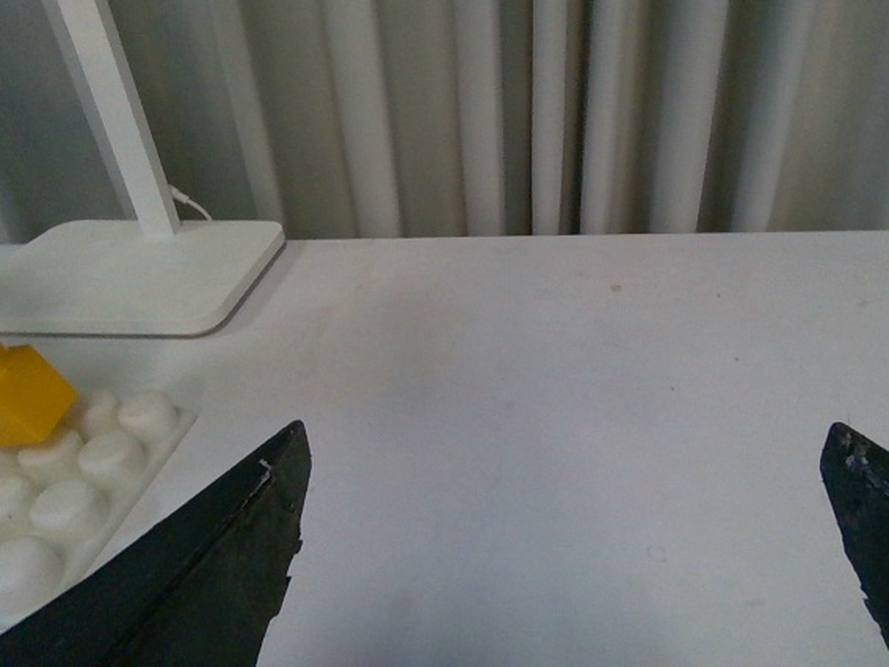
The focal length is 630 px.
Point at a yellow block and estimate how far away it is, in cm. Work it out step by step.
Location: (36, 396)
Opposite edges: (38, 353), (38, 441)
Apparent size = 441 - 353 = 88 px
True size ~ 4.3 cm
Depth = focal length * true size / apparent size = 630 * 4.3 / 88 = 30.8 cm
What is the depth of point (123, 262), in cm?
49.9
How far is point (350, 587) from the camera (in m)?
0.265
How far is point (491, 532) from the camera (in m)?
0.288
